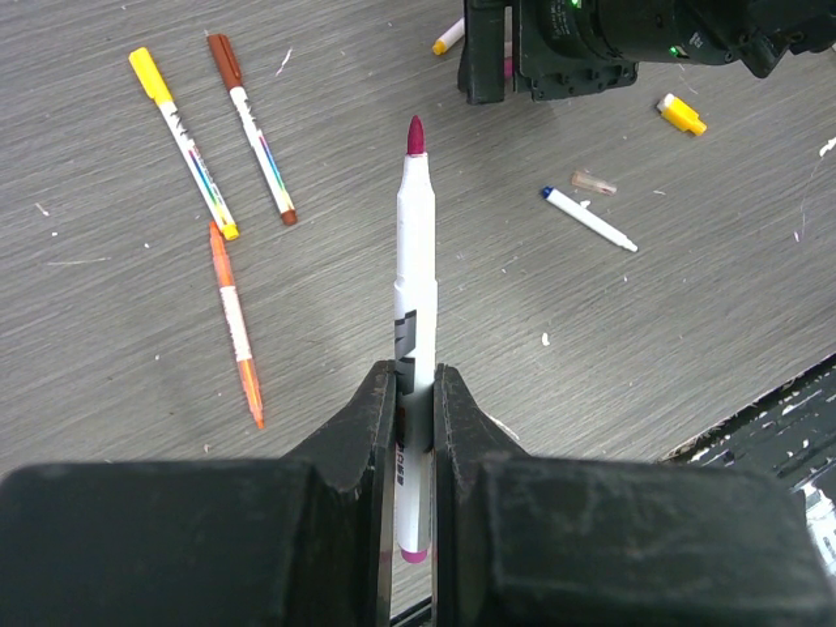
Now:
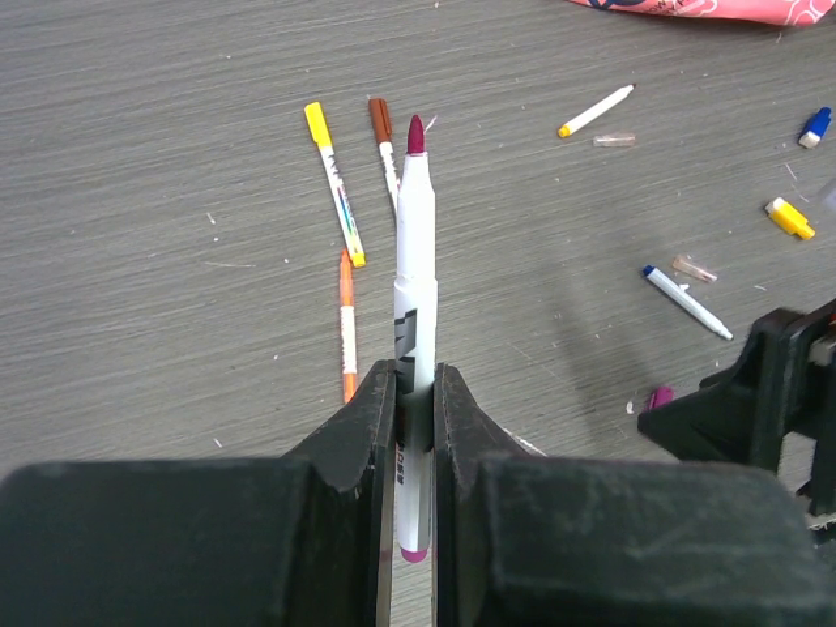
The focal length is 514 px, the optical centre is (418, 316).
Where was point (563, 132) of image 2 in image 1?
[438, 49]
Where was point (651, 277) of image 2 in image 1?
[550, 199]
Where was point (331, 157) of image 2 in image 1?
[174, 114]
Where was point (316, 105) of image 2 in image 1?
[143, 51]
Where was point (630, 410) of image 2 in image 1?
[546, 342]
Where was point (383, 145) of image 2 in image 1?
[234, 91]
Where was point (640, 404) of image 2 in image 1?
[555, 333]
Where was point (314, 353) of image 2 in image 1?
[200, 344]
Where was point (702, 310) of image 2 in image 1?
[604, 225]
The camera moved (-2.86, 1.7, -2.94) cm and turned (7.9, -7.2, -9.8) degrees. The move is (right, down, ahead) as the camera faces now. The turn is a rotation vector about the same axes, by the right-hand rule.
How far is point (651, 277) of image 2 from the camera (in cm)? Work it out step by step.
Same point in image 1: (550, 199)
Lens distortion: small
Corrected for the turn = (550, 199) rotated by (-7.9, 7.2, 9.8) degrees = (631, 298)
Parallax in y = 298 - 277 = 21 px
Pixels from centre = 298 - 316 = -18 px
Depth = (focal length * move down - pixels from centre * move ahead) / parallax = (514 * 1.7 - (-18) * (-2.94)) / 21 = (873.8 - 52.92) / 21 = 820.88 / 21 = 39.1 cm
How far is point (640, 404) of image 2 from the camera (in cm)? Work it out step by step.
Same point in image 1: (555, 333)
Lens distortion: small
Corrected for the turn = (555, 333) rotated by (-7.9, 7.2, 9.8) degrees = (618, 437)
Parallax in y = 437 - 404 = 33 px
Pixels from centre = 437 - 316 = 121 px
Depth = (focal length * move down - pixels from centre * move ahead) / parallax = (514 * 1.7 - 121 * (-2.94)) / 33 = (873.8 - (-355.74)) / 33 = 1229.54 / 33 = 37.3 cm
